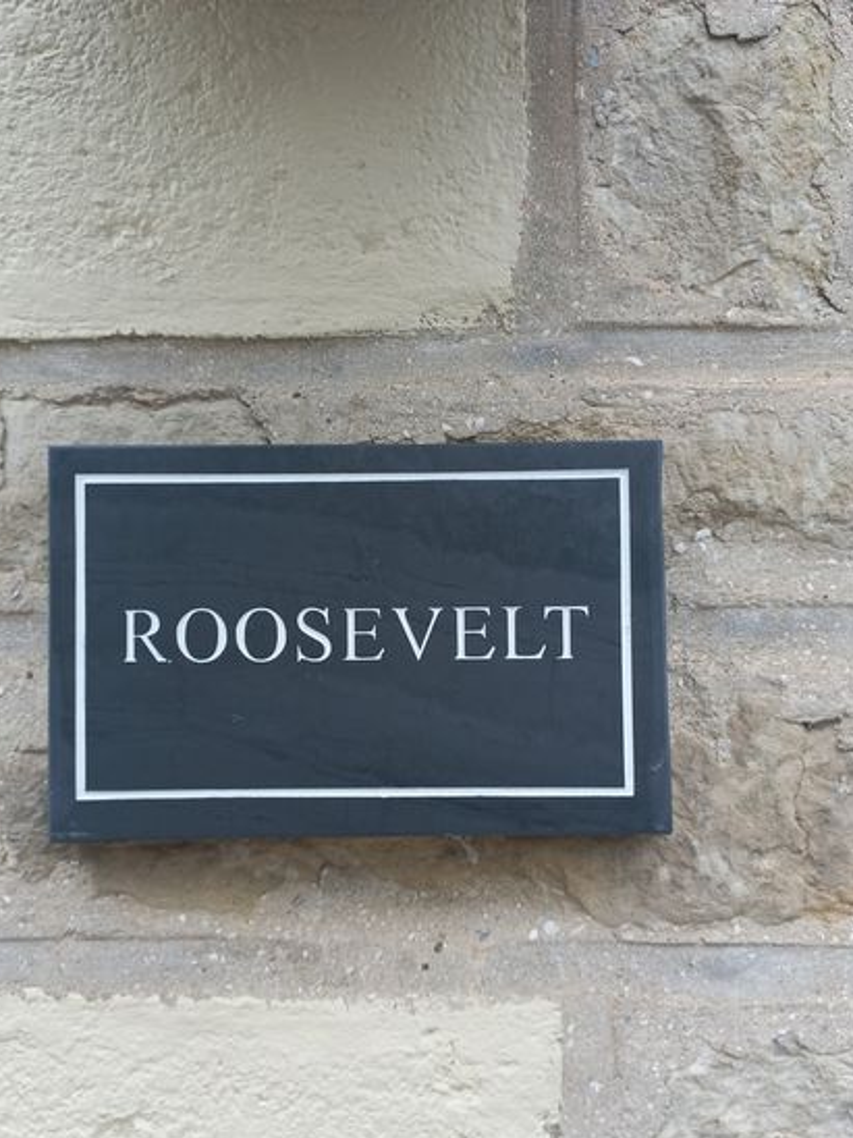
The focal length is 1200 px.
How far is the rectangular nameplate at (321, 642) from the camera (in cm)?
57.3
